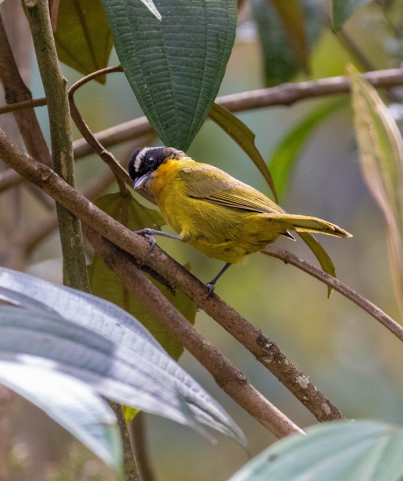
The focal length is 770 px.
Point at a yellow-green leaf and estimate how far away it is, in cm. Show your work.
Pixel: (241, 140)
Edges: (214, 103), (278, 200)
Size in pixels = sqrt((278 - 214)^2 + (200 - 103)^2) = 116 px
True size: about 5.6 cm
Depth = focal length * true size / size in pixels = 770 * 5.6 / 116 = 37.2 cm
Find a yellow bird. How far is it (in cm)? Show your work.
Pixel: (215, 206)
Edges: (128, 168), (349, 235)
Size in pixels = sqrt((349 - 128)^2 + (235 - 168)^2) = 231 px
True size: about 13.2 cm
Depth = focal length * true size / size in pixels = 770 * 13.2 / 231 = 44.0 cm
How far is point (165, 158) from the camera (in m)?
0.504
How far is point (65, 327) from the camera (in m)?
0.248
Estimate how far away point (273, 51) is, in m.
0.561
